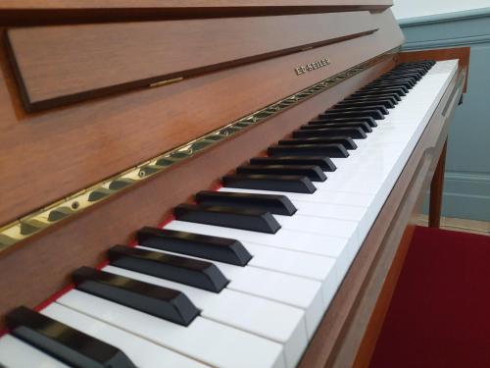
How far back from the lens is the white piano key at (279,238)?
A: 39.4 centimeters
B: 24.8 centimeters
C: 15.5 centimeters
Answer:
A: 39.4 centimeters
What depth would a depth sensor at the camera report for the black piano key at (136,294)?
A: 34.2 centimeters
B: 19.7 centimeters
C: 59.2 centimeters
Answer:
A: 34.2 centimeters
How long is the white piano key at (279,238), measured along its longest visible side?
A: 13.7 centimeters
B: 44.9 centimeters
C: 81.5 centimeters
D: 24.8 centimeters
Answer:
A: 13.7 centimeters
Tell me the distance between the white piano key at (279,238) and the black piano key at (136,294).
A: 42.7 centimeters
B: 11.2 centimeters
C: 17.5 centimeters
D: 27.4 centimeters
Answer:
B: 11.2 centimeters
